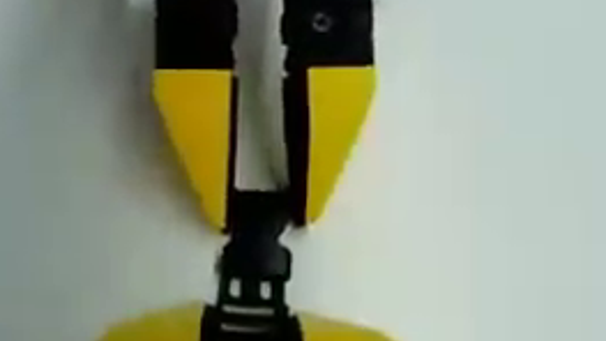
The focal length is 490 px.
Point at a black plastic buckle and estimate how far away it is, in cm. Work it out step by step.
Position in the image: (252, 314)
Edge pixels: (216, 269), (288, 271)
Apparent size = √((288 − 216)² + (271 − 269)²) = 72 px
Real size ≈ 2.0 cm
Depth = focal length × real size / apparent size = 490 × 2.0 / 72 = 13.6 cm
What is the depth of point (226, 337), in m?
0.124
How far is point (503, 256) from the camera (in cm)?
14.6
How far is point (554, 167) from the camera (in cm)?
17.2
